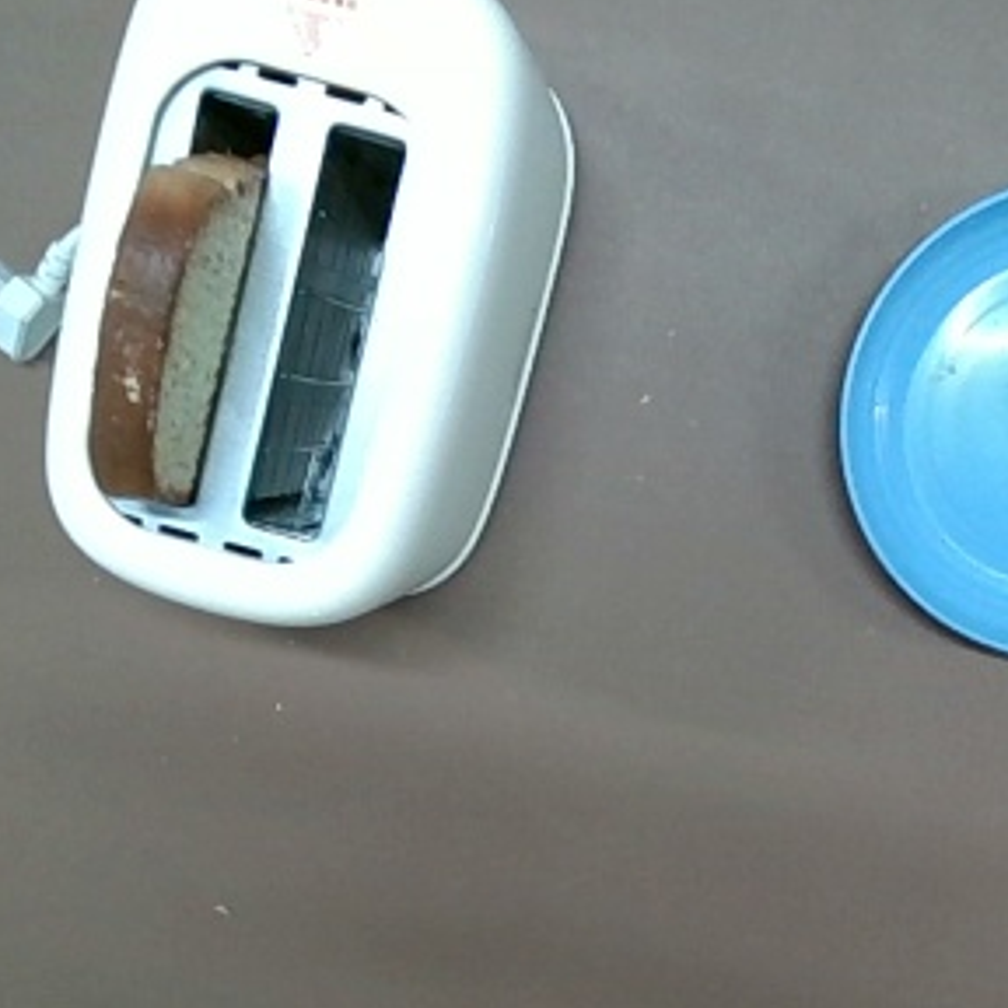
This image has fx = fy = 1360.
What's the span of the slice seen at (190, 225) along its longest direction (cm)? 10 centimetres
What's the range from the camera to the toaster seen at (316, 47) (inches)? 16 inches
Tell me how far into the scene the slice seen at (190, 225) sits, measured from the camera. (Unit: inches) 15 inches
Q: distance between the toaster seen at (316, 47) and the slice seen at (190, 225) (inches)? 3 inches
